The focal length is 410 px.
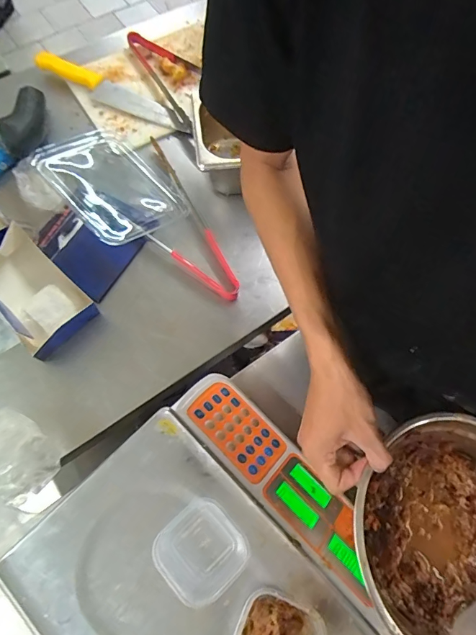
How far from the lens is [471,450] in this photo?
47.8cm

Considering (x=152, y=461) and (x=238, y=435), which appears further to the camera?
(x=238, y=435)

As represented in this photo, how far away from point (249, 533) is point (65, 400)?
32.3 cm

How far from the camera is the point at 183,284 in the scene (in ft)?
2.21

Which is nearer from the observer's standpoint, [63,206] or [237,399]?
[237,399]

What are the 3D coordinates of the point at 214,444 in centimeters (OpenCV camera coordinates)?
(-2.8, 14.8, 48.0)

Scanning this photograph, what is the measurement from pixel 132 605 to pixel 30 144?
693mm

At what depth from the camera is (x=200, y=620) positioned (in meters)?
0.41

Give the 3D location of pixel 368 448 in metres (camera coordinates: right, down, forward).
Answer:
(0.124, 0.125, 0.389)

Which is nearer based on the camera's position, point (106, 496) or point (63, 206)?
point (106, 496)

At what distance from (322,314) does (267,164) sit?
178 mm

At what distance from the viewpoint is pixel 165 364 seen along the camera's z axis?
24.43 inches

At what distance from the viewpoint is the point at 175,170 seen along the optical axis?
28.29 inches

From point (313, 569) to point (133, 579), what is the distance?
18.6 centimetres

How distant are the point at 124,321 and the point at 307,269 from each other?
33.9 cm

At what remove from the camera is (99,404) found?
588 mm

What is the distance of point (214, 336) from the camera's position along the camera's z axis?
63.4cm

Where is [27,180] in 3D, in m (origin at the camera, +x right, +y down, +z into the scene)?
(-0.341, -0.223, 0.669)

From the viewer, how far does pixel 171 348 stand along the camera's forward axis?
0.63 metres

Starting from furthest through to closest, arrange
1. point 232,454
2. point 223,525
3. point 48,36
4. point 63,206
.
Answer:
point 48,36
point 63,206
point 232,454
point 223,525

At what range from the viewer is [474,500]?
46.3 centimetres

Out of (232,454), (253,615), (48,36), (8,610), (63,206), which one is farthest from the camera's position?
(48,36)

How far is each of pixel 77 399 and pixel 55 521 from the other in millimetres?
189
